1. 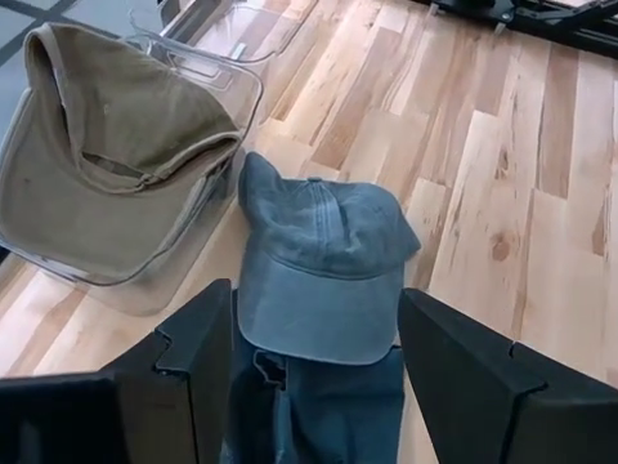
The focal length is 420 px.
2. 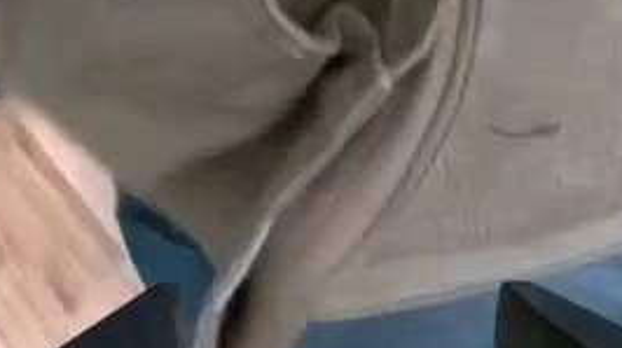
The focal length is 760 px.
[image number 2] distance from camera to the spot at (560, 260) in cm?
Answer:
about 18.3 centimeters
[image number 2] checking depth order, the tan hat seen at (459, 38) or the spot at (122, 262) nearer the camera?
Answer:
the tan hat seen at (459, 38)
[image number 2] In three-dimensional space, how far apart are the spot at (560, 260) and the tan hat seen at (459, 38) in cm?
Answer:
about 5.9 centimeters
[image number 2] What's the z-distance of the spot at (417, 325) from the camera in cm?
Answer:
about 27.1 centimeters
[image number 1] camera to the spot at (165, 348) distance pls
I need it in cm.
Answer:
about 6.8 centimeters
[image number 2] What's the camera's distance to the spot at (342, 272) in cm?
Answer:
about 19.1 centimeters
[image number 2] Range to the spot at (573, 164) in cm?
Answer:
about 18.0 centimeters
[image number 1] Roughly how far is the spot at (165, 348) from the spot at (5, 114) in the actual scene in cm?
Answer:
about 196.2 centimeters
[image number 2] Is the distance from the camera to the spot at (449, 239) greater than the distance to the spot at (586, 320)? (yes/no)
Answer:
yes
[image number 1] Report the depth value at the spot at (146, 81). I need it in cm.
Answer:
about 38.7 centimeters
